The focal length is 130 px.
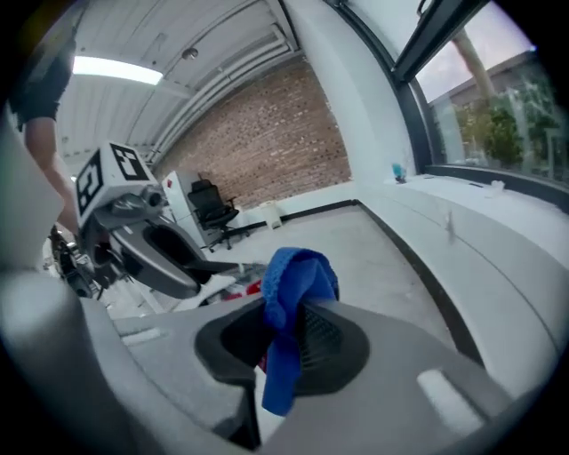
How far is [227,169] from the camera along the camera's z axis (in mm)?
2217

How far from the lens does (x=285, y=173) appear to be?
2007mm

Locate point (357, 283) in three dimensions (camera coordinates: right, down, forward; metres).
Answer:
(0.352, 0.284, 0.588)

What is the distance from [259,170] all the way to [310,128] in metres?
1.025

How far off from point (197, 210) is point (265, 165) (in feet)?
4.002

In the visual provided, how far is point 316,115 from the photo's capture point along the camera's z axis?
156.1 centimetres

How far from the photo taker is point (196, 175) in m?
2.283

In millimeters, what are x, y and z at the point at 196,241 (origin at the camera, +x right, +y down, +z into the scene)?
(-1679, 276, 2235)

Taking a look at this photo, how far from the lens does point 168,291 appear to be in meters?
0.096

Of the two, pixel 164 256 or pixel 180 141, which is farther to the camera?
pixel 180 141

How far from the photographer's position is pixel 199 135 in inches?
81.75

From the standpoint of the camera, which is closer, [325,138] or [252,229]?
[325,138]

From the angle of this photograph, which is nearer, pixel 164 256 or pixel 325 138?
pixel 164 256

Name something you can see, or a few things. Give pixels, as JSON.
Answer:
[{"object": "cloth", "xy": [292, 293]}]

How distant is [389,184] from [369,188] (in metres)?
0.461

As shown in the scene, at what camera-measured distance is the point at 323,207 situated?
2005 millimetres

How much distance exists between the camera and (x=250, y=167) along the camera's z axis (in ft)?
6.899

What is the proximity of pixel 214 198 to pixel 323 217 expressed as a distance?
5.691ft
